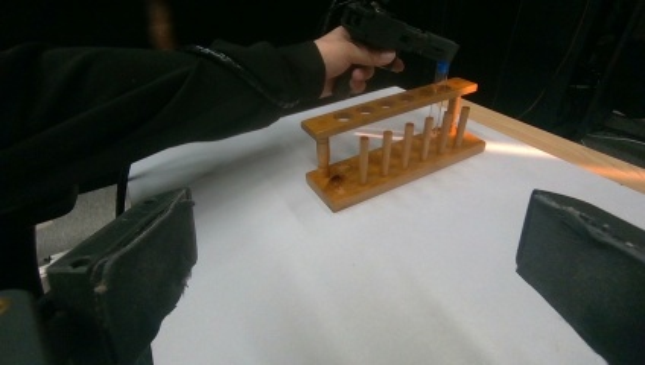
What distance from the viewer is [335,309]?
0.27 meters

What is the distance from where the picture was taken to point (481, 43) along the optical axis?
1.39m

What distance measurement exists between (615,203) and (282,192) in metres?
0.36

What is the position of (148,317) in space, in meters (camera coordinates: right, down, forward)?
(-0.036, 0.028, 0.068)

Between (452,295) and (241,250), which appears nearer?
(452,295)

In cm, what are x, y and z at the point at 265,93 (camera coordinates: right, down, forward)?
(-6.1, -9.6, 36.0)

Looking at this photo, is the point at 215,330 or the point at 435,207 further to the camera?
the point at 435,207

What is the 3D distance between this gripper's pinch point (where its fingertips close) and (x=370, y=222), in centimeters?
24.1

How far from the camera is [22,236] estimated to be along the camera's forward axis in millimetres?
355

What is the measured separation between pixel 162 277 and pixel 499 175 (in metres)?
0.42

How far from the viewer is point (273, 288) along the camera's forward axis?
288 millimetres

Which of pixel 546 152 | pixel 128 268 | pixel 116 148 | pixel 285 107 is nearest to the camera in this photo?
pixel 128 268

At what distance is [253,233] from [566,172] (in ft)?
1.25

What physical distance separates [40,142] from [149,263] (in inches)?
10.79

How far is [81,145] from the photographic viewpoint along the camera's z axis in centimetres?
28.1

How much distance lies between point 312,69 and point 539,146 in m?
0.36

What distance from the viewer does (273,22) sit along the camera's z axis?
1008 mm

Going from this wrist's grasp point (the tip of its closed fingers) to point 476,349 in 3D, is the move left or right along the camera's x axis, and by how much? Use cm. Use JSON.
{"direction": "right", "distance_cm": 10.2}

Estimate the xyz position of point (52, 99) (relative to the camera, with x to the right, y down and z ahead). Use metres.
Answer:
(-0.220, -0.067, 0.268)

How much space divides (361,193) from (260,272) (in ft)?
0.46

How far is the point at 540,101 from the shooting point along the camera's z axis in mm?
1385

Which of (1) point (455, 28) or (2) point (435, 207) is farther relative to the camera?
(1) point (455, 28)

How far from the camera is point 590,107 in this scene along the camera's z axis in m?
1.38

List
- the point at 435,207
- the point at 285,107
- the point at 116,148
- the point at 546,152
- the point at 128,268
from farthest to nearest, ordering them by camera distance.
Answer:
the point at 546,152, the point at 285,107, the point at 435,207, the point at 116,148, the point at 128,268

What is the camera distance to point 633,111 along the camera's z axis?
172.3cm

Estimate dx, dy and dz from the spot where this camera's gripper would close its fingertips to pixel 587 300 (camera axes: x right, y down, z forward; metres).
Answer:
(0.047, 0.018, -0.044)

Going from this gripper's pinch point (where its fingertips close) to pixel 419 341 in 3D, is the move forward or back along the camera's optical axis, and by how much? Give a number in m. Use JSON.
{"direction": "forward", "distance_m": 0.130}
